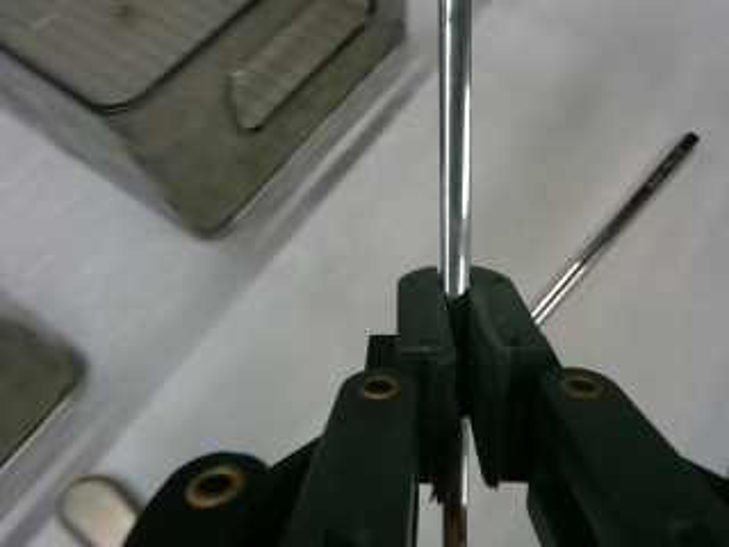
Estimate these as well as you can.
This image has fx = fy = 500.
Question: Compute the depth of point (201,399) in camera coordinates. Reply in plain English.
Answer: The depth is 7.2 inches.

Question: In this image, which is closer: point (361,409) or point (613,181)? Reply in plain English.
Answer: It looks like point (361,409) is nearer.

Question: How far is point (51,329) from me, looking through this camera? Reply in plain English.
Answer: 7.8 inches, roughly.

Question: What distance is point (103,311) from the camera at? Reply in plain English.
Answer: About 7.8 inches from the camera.

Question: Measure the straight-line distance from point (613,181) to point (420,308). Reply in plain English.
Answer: My estimate is 6.4 inches.

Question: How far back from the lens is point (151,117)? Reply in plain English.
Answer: Maybe 5.8 inches.

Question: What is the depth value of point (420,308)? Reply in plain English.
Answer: That's 3.5 inches.

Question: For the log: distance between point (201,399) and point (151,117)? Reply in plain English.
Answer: Somewhere around 3.8 inches.

